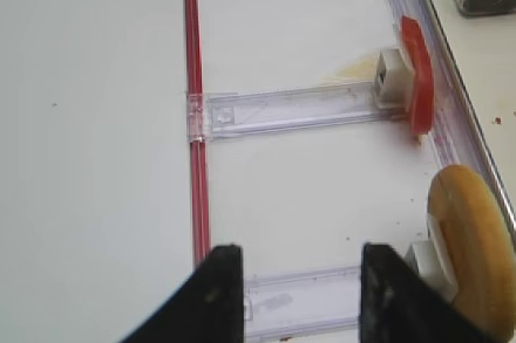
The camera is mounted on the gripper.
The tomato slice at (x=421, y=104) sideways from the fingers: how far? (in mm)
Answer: Should be 76 mm to the right.
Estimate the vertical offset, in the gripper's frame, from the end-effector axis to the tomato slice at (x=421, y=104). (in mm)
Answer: It's 30 mm down in the gripper's frame.
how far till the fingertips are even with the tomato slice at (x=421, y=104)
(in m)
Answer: Looks like 0.234 m.
